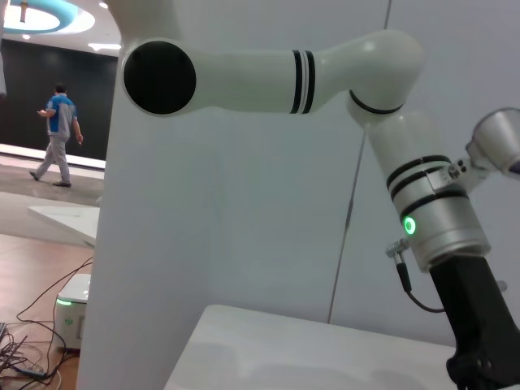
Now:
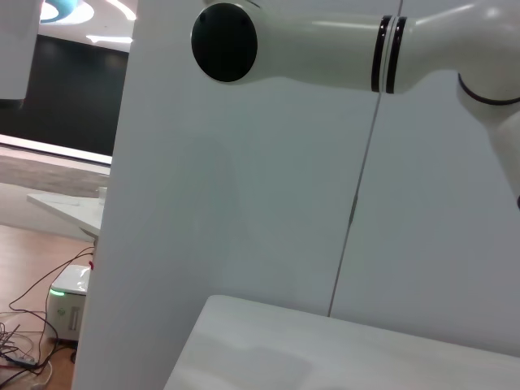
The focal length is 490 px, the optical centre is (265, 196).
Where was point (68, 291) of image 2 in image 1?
[75, 300]
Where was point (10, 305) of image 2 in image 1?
[18, 316]
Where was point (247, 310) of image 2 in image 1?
[244, 320]
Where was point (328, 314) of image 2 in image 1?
[328, 321]
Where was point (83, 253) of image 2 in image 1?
[89, 261]
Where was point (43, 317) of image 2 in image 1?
[51, 327]
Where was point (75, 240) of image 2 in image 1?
[83, 249]
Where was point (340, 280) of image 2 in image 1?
[339, 286]
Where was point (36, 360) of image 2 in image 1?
[45, 370]
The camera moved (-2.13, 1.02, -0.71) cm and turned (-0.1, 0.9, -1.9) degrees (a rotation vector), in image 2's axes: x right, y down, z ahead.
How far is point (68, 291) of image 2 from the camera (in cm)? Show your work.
Match in image 1: (75, 300)
Lens distortion: small
Without the rotation = (75, 300) rotated by (0.1, -0.9, 1.9) degrees = (63, 293)
Disparity in x = 63 - 68 = -5 px, too small to triangulate
Estimated depth ≈ 205.3 cm
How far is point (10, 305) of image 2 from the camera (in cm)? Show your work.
Match in image 1: (18, 316)
Lens distortion: small
Without the rotation = (18, 316) rotated by (0.1, -0.9, 1.9) degrees = (5, 308)
Disparity in x = 5 - 10 = -5 px, too small to triangulate
Estimated depth ≈ 224.9 cm
